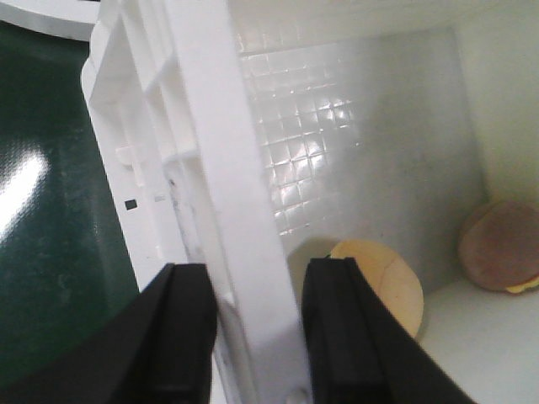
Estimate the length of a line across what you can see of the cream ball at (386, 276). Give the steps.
True size ≈ 8.1 cm
Edge pixels: (348, 239), (423, 313)
Size in pixels = √((423 − 348)² + (313 − 239)²) = 105 px
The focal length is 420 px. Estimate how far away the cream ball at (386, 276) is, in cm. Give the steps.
Distance from the camera = focal length × true size ÷ size in pixels = 420 × 8.1 ÷ 105 = 32.4 cm
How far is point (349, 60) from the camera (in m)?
0.396
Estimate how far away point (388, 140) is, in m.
0.404
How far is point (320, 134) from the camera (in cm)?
37.4
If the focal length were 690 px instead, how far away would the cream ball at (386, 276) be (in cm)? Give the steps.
Distance from the camera = focal length × true size ÷ size in pixels = 690 × 8.1 ÷ 105 = 53.2 cm
